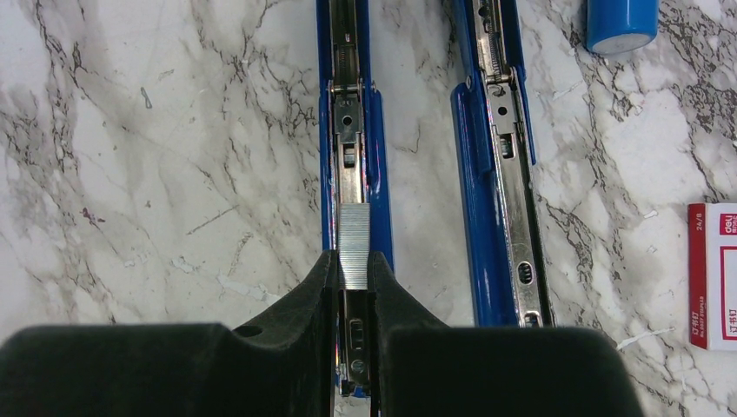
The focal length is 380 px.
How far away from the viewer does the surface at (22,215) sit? 20.5cm
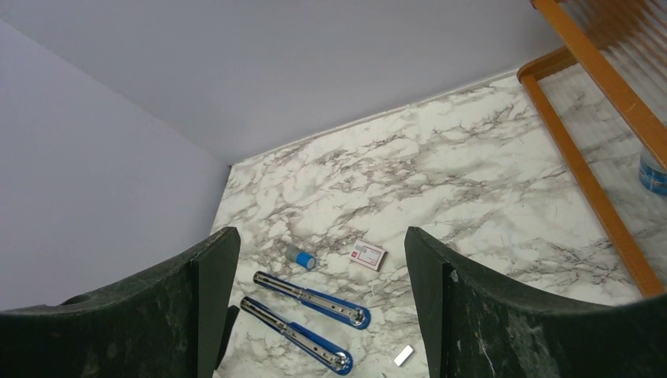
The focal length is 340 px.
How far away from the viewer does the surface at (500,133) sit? 59.8cm
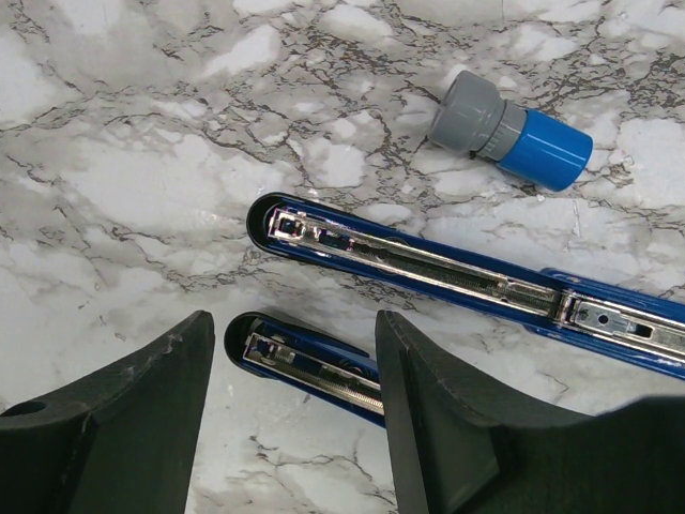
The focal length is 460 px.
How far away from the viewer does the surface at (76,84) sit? 22.9cm
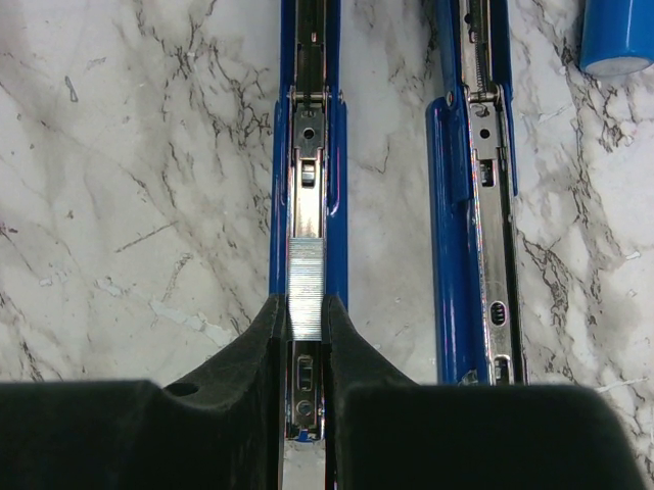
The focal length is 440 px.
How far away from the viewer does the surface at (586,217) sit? 20.0cm
